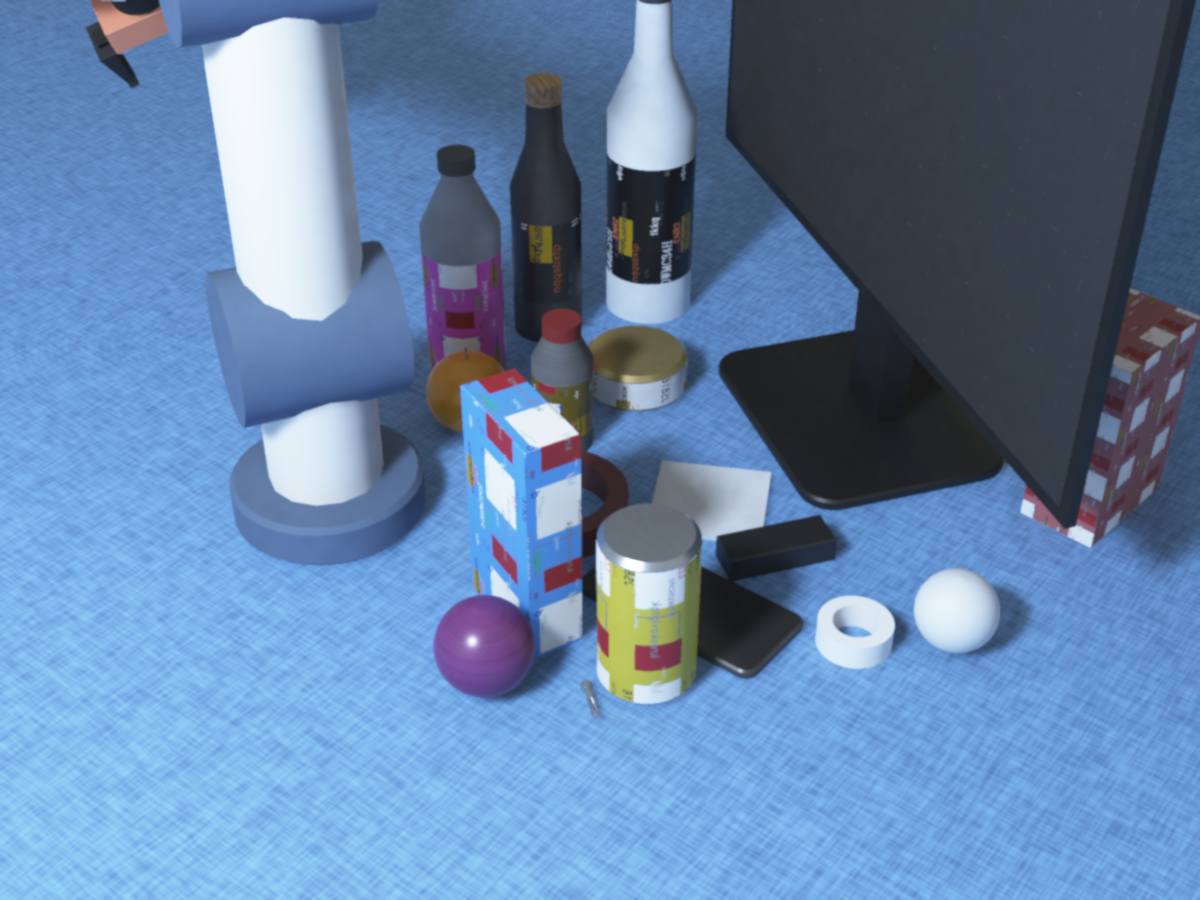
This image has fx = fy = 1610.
Subtracting the depth of the monitor at <952, 229> from that of the can at <638, 368> gives 22cm.
The bolt at <590, 697> appears at a camera distance of 105cm.
The bolt at <590, 697> and the monitor at <952, 229> are 40cm apart.
The bottle at <566, 371> has a depth from the camera of 122cm.
